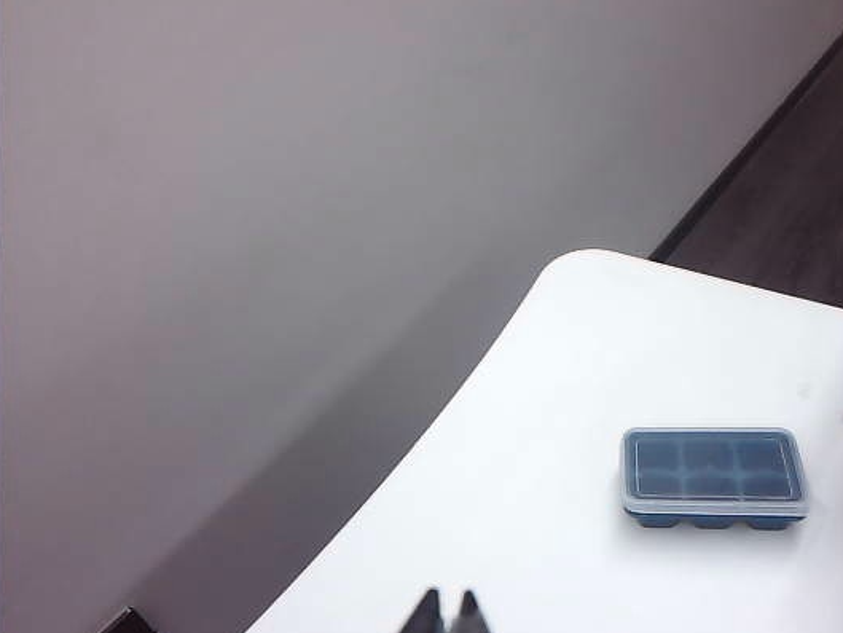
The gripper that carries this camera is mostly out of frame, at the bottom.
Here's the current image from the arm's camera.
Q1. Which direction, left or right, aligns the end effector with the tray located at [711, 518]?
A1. The tray located at [711, 518]? right.

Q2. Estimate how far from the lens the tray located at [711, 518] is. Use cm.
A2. Depth: 45.3 cm.

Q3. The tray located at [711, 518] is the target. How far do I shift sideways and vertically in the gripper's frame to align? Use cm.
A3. Shift 12.8 cm right and 24.5 cm down.

